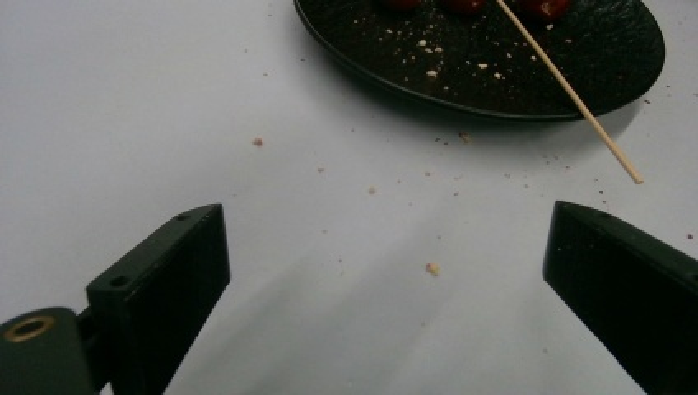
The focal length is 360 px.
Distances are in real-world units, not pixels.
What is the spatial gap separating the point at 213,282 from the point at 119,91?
14.1 cm

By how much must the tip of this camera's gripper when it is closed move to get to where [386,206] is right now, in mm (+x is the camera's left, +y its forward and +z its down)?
(-6, 34, -4)

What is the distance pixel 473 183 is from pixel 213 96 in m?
0.132

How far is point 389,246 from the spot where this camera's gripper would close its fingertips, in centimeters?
2.7

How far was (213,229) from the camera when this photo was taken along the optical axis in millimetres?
86

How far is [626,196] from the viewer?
15.9 cm

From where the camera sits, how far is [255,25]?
213 mm

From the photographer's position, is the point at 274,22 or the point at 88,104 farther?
the point at 274,22

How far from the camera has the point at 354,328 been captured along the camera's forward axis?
120 millimetres

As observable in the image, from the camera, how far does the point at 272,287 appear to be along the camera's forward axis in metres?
0.126

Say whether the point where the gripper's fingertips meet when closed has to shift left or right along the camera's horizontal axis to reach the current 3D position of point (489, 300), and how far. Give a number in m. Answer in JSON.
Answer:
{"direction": "right", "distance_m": 0.041}

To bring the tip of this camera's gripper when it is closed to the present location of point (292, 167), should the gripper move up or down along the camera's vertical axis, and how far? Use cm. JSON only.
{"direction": "up", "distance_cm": 2.1}

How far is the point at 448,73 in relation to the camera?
180mm

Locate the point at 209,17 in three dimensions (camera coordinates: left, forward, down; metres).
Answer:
(0.084, 0.215, -0.109)

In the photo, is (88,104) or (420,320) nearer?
(420,320)

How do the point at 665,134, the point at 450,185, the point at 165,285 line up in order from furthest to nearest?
the point at 665,134 > the point at 450,185 > the point at 165,285

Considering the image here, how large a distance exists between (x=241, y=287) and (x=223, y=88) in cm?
10.6

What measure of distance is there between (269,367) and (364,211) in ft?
0.219

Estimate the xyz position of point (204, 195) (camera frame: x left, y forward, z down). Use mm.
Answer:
(59, 145, -1)

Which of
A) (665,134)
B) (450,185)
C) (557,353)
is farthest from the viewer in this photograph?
(665,134)

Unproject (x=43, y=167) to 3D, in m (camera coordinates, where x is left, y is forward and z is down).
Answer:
(0.128, 0.148, -0.013)

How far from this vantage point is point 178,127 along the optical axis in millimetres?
165

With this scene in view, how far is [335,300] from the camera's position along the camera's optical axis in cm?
12.5

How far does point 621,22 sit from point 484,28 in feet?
0.261

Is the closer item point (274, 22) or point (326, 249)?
point (326, 249)

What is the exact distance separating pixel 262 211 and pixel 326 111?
6.3cm

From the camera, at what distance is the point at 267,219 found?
14.1 cm
